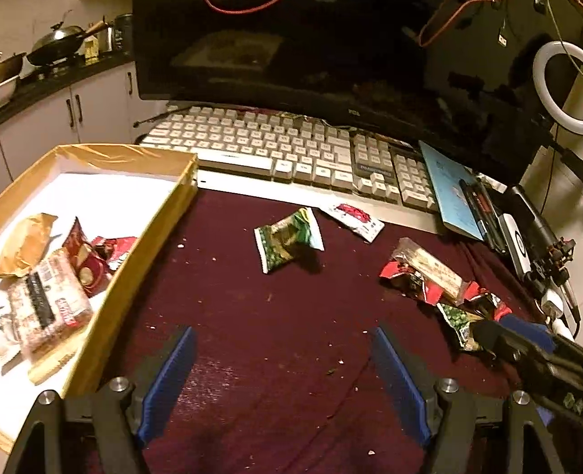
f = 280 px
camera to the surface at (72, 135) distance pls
About 81.9 cm.
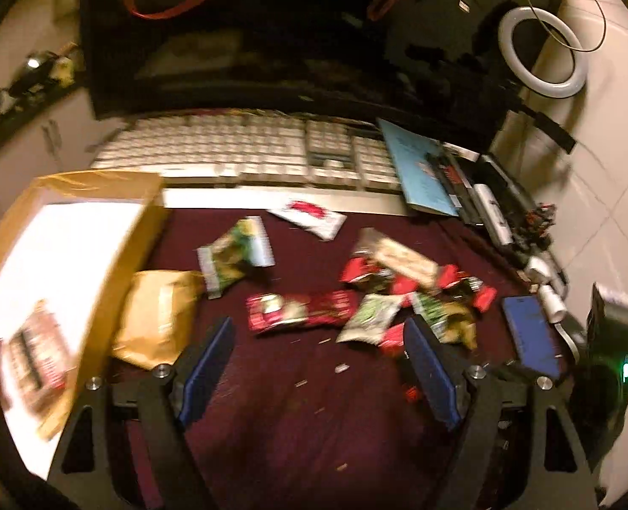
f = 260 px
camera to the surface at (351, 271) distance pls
About 22.2 cm.
